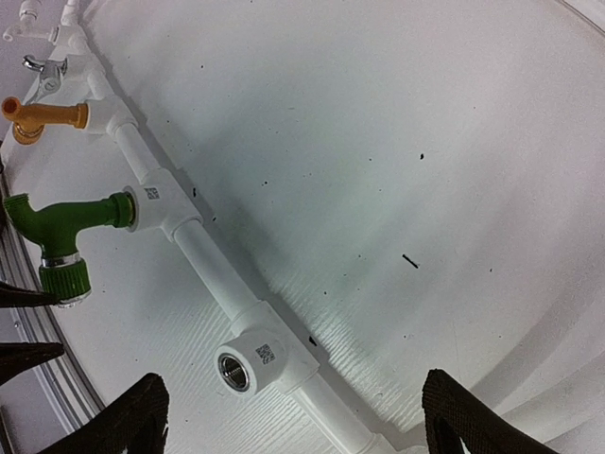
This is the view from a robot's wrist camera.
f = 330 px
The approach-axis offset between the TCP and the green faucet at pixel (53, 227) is 3.8 inches.
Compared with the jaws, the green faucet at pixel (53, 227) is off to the left.
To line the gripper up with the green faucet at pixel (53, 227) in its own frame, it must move 0.4 inches up.
